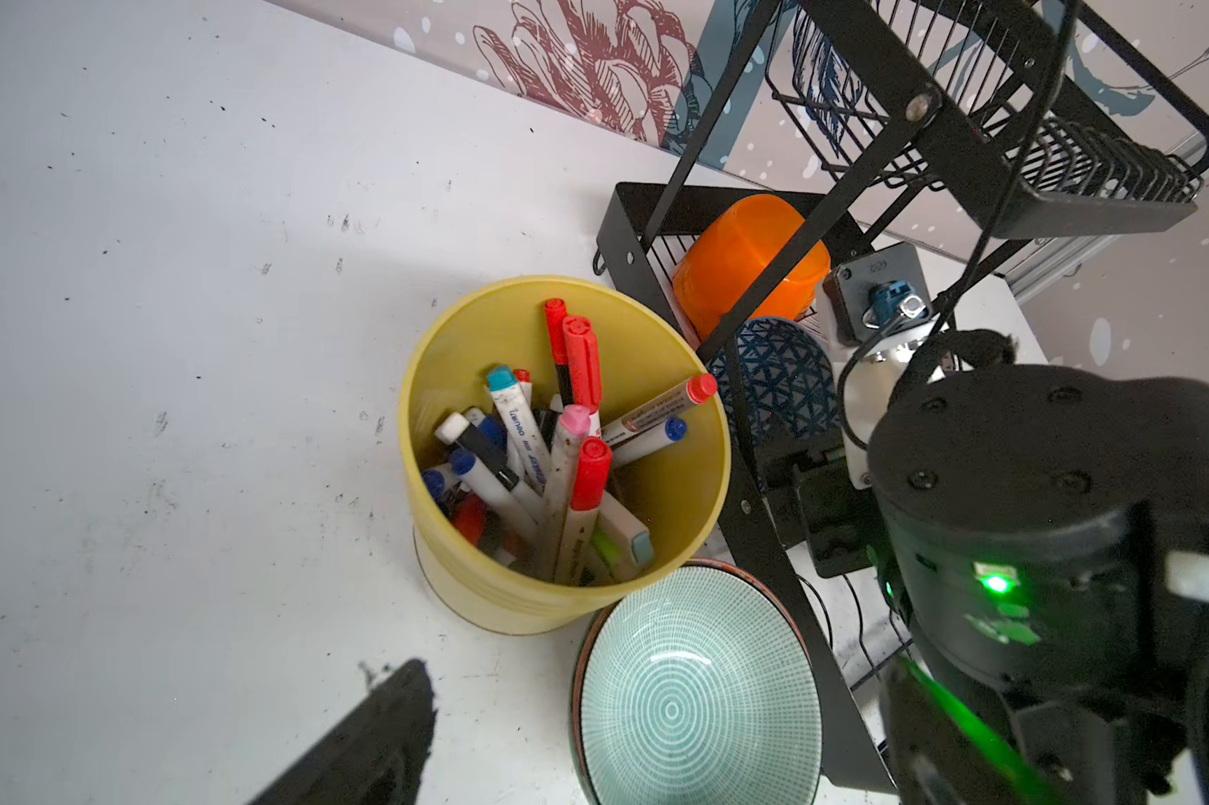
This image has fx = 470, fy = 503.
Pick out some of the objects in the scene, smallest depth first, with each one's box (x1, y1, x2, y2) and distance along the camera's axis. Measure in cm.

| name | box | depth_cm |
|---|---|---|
| marker pen | [422, 463, 461, 502] | 16.7 |
| marker pen | [555, 437, 613, 586] | 17.2 |
| marker pen | [597, 492, 654, 568] | 17.9 |
| marker pen | [533, 405, 589, 581] | 18.3 |
| marker pen | [451, 449, 538, 539] | 18.3 |
| marker pen | [563, 317, 602, 430] | 18.5 |
| marker pen | [601, 373, 717, 446] | 18.5 |
| marker pen | [544, 298, 573, 405] | 18.9 |
| marker pen | [589, 521, 638, 582] | 19.0 |
| marker pen | [452, 495, 487, 546] | 19.2 |
| marker pen | [435, 412, 543, 517] | 19.9 |
| marker pen | [613, 416, 687, 468] | 20.6 |
| yellow bucket | [399, 277, 730, 634] | 20.7 |
| marker pen | [488, 365, 550, 491] | 21.1 |
| orange cup | [673, 194, 831, 339] | 36.1 |

